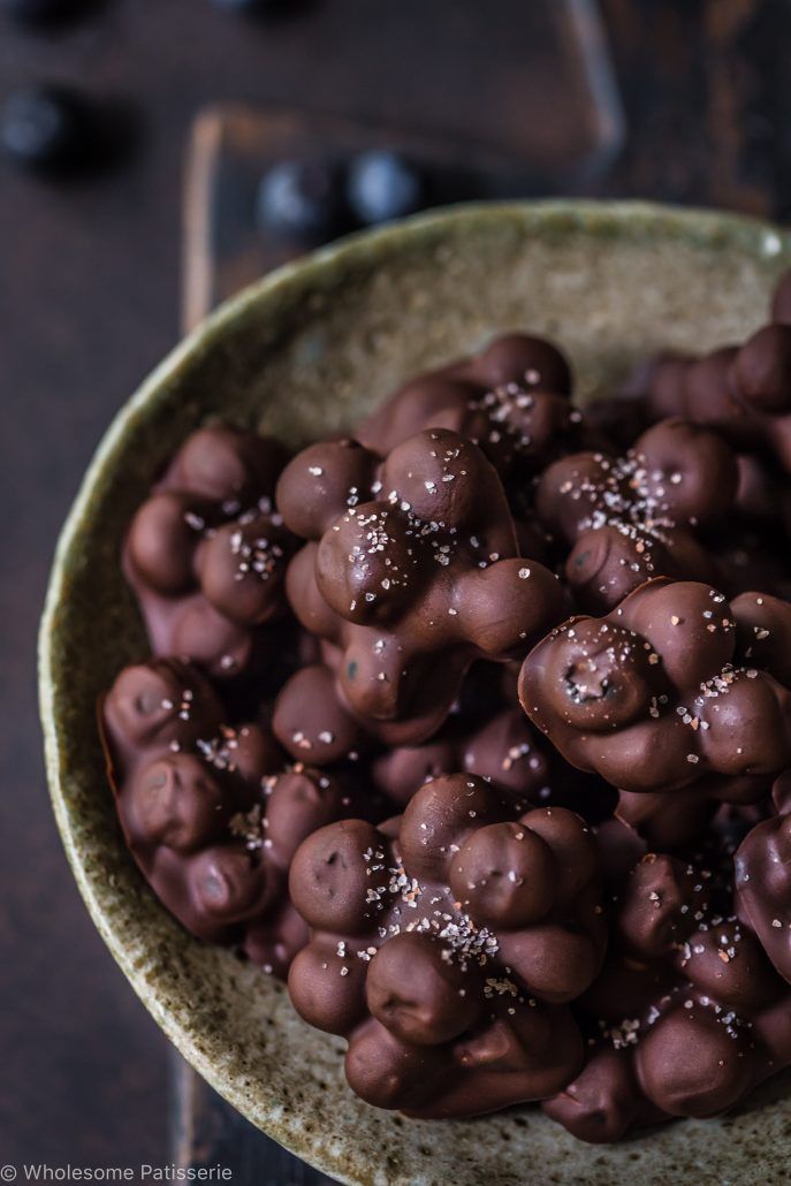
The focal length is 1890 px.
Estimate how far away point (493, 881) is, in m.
0.258
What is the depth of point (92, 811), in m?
0.298
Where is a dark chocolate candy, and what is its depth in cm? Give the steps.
Position in the image: (450, 948)
Opposite edges: (427, 1116), (470, 777)
Size in the image = √((470 − 427)² + (1116 − 777)²) = 342 px
Real size ≈ 4.8 cm
Depth = focal length × real size / size in the image = 1890 × 4.8 / 342 = 26.5 cm
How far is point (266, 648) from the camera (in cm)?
30.6
